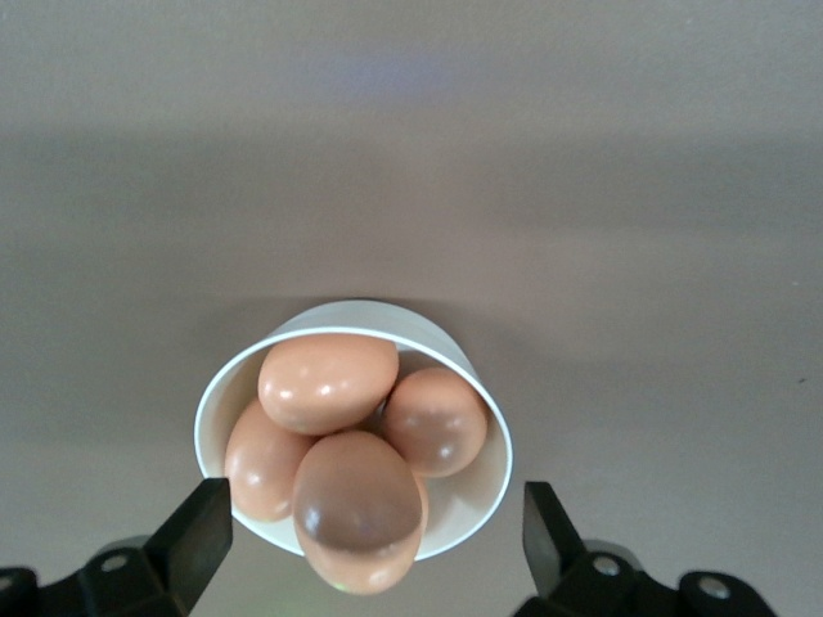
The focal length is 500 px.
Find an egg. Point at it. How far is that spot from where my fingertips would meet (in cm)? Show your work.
Where the fingertips would meet: at (381, 491), depth: about 16.4 cm
Egg: at (359, 510), depth: about 16.5 cm
Forward = object depth - fingertip depth = 16.5 - 16.4 = 0.1 cm
Right of the fingertips: about -0.8 cm
Down from the fingertips: about 0.7 cm
Distance = sqrt(forward^2 + right^2 + down^2) = sqrt(0.1^2 + (-0.8)^2 + 0.7^2) = 1.1 cm
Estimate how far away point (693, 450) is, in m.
0.238
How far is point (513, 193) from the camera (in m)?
0.185
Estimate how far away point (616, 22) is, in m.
0.159
